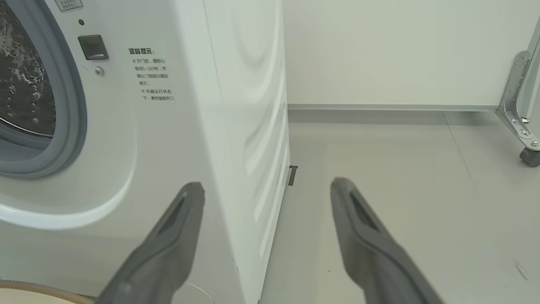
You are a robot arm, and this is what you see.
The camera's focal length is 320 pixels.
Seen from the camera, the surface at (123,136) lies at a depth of 330 mm.
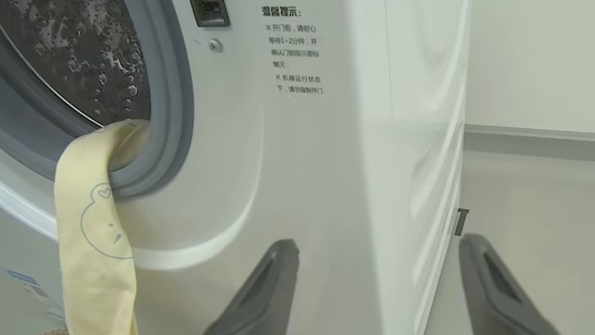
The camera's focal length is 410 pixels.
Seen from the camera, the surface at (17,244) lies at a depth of 561 mm.
